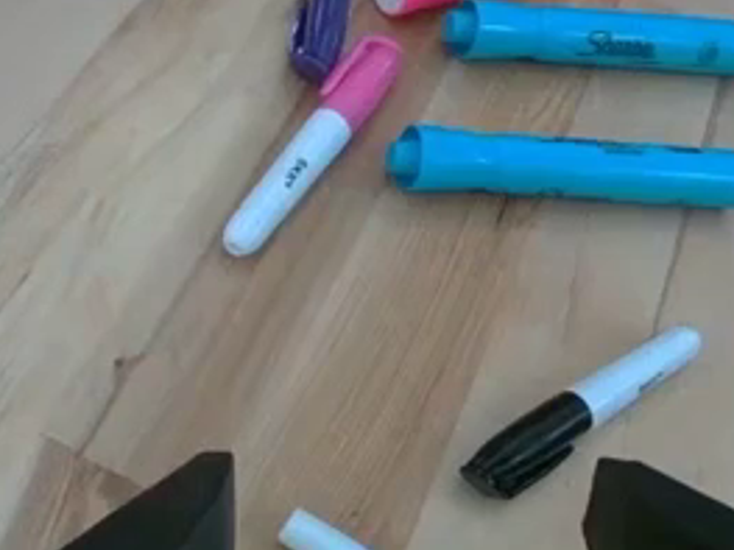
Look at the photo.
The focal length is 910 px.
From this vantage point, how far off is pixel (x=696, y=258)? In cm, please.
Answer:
around 28.5 cm
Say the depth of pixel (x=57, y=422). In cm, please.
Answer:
around 19.7 cm
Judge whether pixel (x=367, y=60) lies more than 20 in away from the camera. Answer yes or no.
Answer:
no
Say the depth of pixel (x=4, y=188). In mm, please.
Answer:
around 222 mm
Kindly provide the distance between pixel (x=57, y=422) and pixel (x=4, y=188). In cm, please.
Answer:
around 6.3 cm
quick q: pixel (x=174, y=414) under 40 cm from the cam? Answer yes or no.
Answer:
yes
